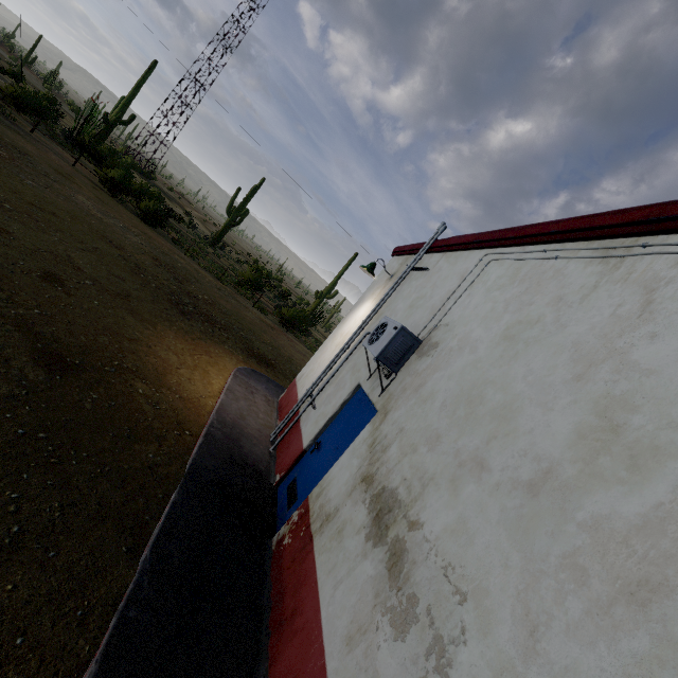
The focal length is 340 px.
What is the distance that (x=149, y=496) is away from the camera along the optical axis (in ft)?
12.3

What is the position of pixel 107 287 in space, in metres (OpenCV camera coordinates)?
(-5.19, -1.15, 7.61)

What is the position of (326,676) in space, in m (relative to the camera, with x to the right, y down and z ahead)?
(-0.09, 2.43, 2.44)

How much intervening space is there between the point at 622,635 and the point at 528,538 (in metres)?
0.54

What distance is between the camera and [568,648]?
59.9 inches

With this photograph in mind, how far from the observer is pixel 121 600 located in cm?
272

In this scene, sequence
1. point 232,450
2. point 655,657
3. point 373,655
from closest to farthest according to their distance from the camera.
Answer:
1. point 655,657
2. point 373,655
3. point 232,450

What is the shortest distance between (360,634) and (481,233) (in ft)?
15.8

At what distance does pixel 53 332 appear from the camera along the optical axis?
4.96 meters

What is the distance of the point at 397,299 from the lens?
6324 mm

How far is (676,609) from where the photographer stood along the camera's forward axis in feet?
4.40

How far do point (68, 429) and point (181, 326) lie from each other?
5143 mm

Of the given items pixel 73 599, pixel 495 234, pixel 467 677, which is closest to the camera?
pixel 467 677

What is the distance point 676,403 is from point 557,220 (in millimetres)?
2428

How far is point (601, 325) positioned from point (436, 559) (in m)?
2.02

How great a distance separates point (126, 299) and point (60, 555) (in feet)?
20.9

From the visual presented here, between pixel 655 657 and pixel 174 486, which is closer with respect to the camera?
pixel 655 657

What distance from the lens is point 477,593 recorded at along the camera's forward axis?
197cm

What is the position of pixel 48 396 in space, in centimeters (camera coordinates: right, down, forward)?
(-340, 67, 396)

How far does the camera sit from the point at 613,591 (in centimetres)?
152

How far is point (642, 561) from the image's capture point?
1.50m

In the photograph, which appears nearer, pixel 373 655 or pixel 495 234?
pixel 373 655

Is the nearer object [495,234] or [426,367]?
[426,367]
